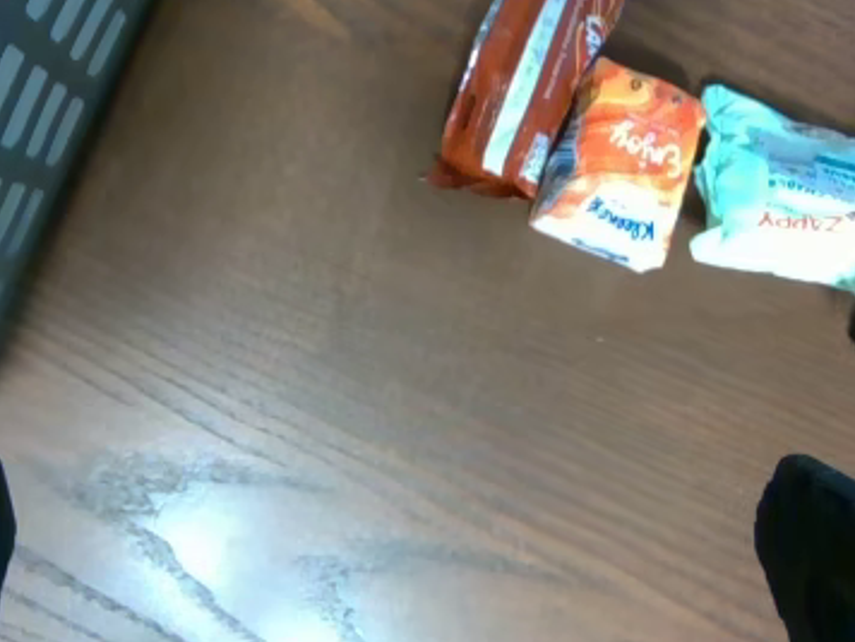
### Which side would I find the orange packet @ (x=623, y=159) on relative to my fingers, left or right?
Right.

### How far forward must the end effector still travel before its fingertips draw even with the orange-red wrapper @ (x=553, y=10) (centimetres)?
24.7 centimetres.

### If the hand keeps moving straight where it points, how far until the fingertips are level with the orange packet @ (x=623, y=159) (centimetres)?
21.5 centimetres.

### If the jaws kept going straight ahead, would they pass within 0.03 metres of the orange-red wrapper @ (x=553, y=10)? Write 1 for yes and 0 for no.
0

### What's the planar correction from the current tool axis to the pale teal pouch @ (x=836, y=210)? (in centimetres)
Right 17.7 centimetres, down 5.5 centimetres.

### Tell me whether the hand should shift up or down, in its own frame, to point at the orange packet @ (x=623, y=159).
Down.

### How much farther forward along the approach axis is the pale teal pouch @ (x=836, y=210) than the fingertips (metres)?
0.201 metres.

